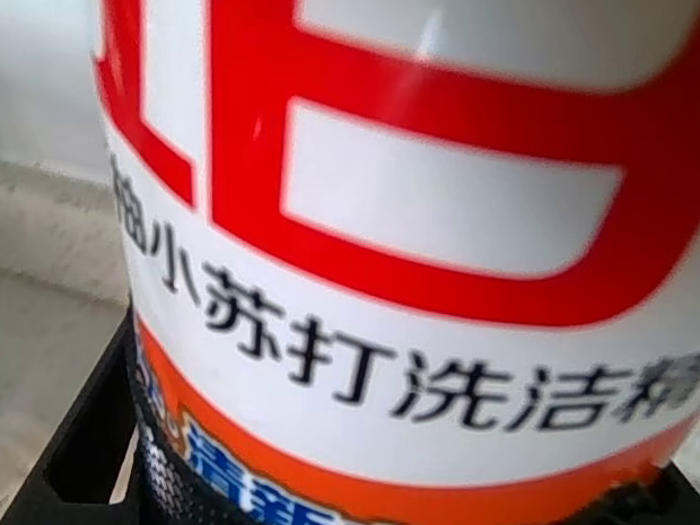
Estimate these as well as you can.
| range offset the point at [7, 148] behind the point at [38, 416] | 0.05 m |
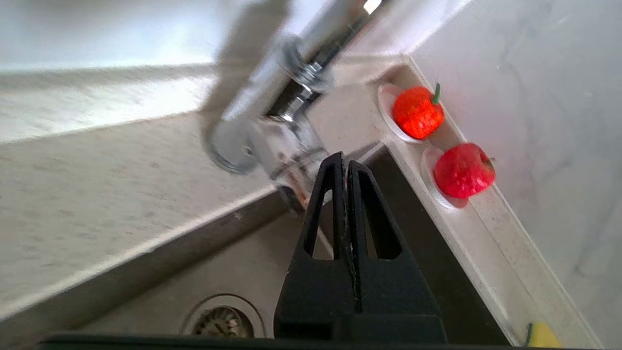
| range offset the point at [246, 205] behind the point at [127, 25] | 0.10 m |
